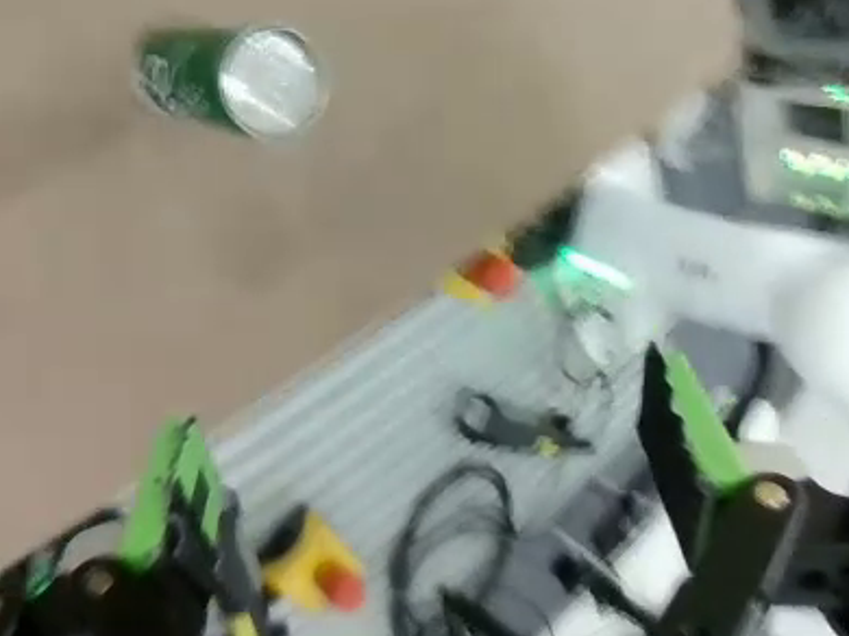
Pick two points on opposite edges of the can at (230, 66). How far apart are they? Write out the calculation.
Real span ≈ 4.7 cm
Edge pixels: (229, 131), (232, 28)
Apparent span = √((232 − 229)² + (131 − 28)²) = 103 px
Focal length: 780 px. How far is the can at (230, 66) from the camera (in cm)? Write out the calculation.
Depth = focal length × real span / apparent span = 780 × 4.7 / 103 = 35.6 cm
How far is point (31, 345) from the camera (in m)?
0.430
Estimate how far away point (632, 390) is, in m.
1.068
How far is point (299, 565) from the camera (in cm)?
70.2
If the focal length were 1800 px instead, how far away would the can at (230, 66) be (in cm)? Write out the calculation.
Depth = focal length × real span / apparent span = 1800 × 4.7 / 103 = 82.1 cm
